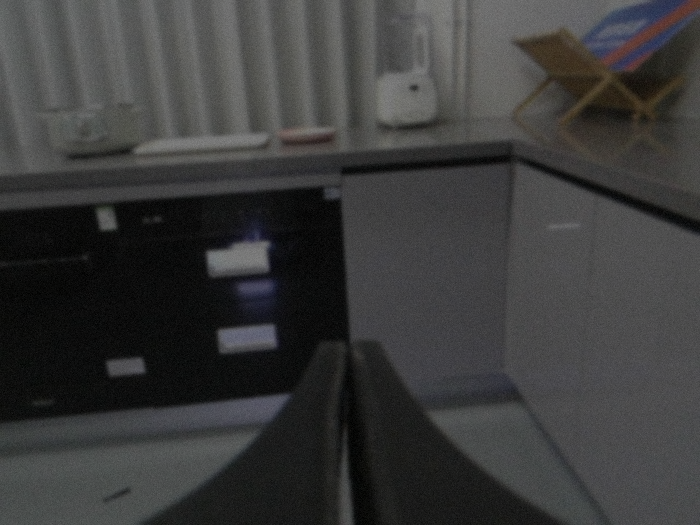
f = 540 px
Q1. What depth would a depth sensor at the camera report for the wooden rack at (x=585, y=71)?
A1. 1.65 m

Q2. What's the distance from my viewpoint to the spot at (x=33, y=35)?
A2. 1.90 m

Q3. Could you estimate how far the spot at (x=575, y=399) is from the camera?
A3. 1.23 m

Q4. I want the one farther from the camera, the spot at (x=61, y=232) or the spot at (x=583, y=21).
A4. the spot at (x=583, y=21)

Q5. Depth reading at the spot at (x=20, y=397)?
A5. 1.57 m

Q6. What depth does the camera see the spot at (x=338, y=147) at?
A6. 1.53 m

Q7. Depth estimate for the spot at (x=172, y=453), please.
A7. 1.60 m

